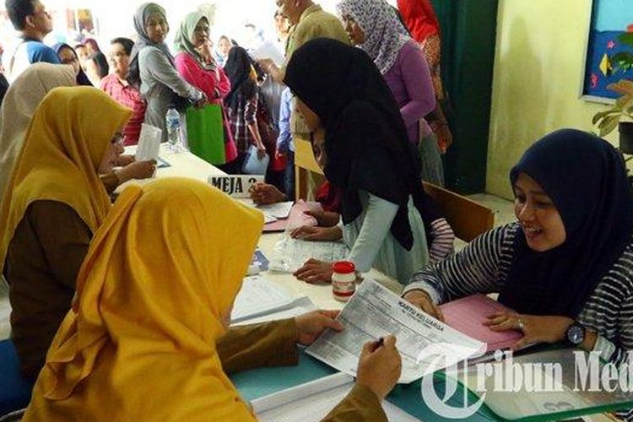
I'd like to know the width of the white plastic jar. around 0.05 metres
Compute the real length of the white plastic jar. around 0.08 metres
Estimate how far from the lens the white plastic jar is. around 1.94 metres
